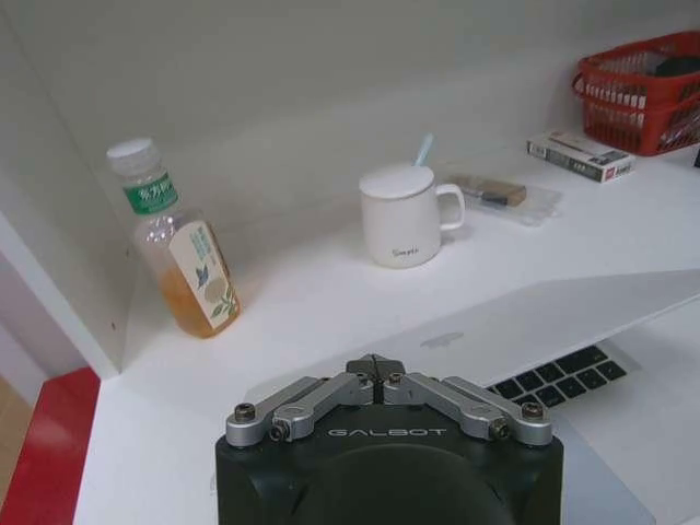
Prompt: At which pixel can you see a white mug, and how far away, in centimeters?
Response: (x=403, y=213), 43.9 centimetres

Prompt: Does the photo show a small flat box?
Response: yes

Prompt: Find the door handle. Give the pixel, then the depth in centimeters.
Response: This photo doesn't show any door handle.

